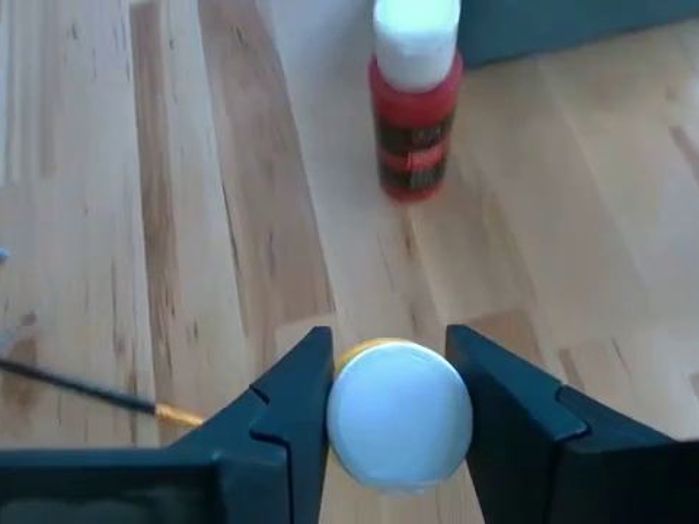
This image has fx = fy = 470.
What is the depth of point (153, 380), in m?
0.214
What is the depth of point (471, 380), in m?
0.086
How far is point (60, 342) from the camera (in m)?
0.226
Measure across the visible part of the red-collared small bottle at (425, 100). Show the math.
Physical size ≈ 3.0 cm
Edge pixels: (373, 100), (456, 100)
Size in pixels = 456 − 373 = 83 px
